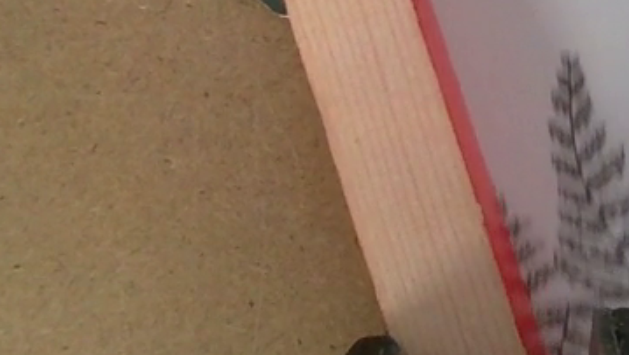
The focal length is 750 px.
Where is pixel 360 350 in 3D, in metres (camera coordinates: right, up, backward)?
(0.005, -0.019, -0.085)

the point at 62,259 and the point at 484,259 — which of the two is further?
the point at 62,259

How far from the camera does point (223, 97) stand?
0.111 m

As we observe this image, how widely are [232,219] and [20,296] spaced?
3.7cm

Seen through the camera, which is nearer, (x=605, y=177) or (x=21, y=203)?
(x=605, y=177)

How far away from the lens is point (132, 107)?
11.5 cm

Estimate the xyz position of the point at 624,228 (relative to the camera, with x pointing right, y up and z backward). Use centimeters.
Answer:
(4.3, -0.7, -10.0)

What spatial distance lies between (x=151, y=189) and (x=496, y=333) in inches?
2.16

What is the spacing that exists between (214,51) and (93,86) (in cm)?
1.9

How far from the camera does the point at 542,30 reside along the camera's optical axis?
0.102 metres

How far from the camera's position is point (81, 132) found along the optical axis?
4.63 inches

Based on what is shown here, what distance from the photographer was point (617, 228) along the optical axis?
0.329 ft

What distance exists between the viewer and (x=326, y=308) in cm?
10.8

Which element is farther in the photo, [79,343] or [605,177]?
[79,343]

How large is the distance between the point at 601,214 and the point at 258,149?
0.049m

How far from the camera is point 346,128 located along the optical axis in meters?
0.092

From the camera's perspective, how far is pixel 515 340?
8.6 centimetres

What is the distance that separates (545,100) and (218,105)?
4.7cm

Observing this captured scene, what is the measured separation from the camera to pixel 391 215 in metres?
0.092

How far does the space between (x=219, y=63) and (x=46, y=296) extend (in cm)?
4.4

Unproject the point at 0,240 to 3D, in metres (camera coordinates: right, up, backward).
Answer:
(-0.046, -0.009, -0.124)
